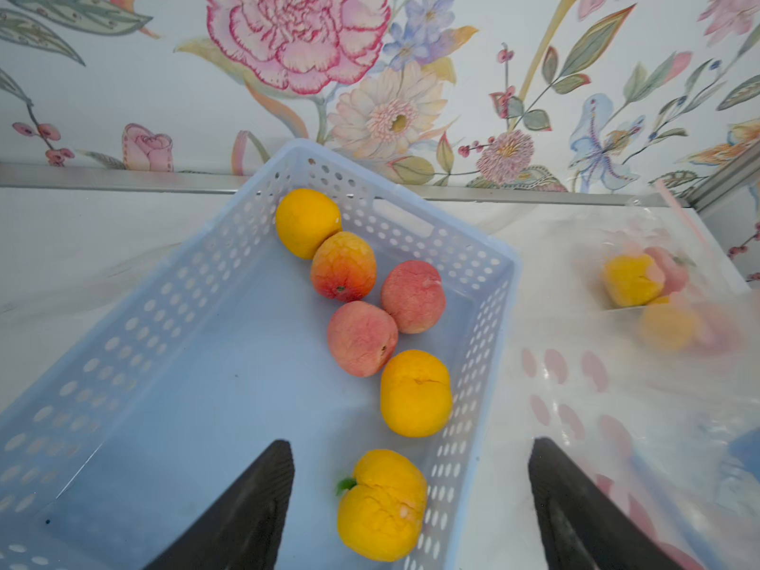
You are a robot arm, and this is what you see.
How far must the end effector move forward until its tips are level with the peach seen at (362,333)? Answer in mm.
149 mm

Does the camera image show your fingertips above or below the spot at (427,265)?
Below

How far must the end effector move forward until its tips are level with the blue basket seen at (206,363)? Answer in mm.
146 mm

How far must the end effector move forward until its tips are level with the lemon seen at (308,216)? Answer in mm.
224 mm

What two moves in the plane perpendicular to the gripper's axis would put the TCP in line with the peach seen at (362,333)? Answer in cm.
4.1 cm left, then 6.6 cm down

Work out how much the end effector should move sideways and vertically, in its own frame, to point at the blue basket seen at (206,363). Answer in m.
0.173 m left, then 0.092 m down

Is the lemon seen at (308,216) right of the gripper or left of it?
Left

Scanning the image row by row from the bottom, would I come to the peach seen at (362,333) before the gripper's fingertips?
No

